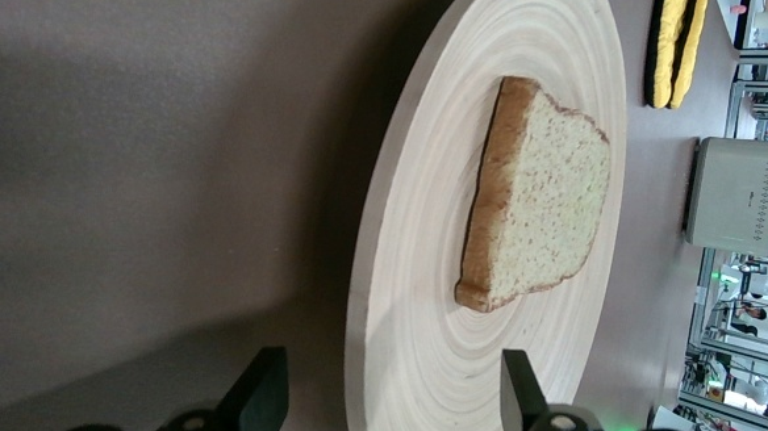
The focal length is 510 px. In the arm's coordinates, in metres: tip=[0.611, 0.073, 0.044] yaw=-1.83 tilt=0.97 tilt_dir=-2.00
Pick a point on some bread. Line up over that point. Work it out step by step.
Bread: pixel (545, 171)
Spot straight below the gripper: (376, 383)
Offset right in the picture ≈ 0.151 m
Offset up in the picture ≈ 0.047 m
Picture right, in the arm's axes = (cos(yaw), sin(yaw)) = (cos(-1.83), sin(-1.83)) = (-0.256, -0.967)
Picture up, in the arm's axes = (-sin(yaw), cos(yaw)) = (0.967, -0.256)
Move = offset right × picture right + offset up × picture up = 0.151 × (-0.256, -0.967) + 0.047 × (0.967, -0.256) = (0.007, -0.158) m
Goal = tip + move = (0.611, 0.073) + (0.007, -0.158) = (0.618, -0.085) m
Distance to move = √(0.007² + (-0.158)²) = 0.158 m
Lined up before moving (within 0.02 m)? 0.158 ≥ 0.02, so no
